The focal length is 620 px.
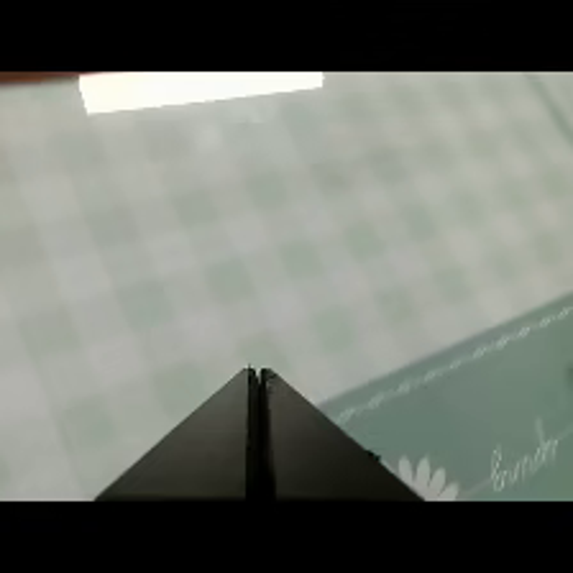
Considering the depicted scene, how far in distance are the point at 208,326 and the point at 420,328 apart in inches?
8.34

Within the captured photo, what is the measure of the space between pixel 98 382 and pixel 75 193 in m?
0.16

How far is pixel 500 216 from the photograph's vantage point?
67.8 cm

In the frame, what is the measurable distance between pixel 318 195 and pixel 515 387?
0.892 ft

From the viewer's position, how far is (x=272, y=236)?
1.851 feet

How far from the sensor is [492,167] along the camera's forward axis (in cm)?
69.6

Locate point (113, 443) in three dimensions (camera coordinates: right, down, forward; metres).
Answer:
(-0.112, 0.108, 0.449)

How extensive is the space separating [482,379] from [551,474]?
11.0 centimetres

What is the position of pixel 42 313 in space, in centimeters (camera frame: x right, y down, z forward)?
(-16.9, 1.3, 46.2)

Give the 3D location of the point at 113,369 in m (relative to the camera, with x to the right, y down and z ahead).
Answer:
(-0.116, 0.056, 0.467)

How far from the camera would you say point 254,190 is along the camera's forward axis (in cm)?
57.4

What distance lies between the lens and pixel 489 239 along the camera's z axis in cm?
66.2

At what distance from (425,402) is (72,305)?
1.051 ft

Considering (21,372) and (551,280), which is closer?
(21,372)

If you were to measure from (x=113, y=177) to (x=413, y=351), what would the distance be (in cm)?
31.2

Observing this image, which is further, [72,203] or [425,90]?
[425,90]

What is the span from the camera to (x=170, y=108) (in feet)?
1.83

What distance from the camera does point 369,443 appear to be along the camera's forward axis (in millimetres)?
527

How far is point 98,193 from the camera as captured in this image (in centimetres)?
51.1

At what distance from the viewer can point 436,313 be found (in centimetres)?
60.3
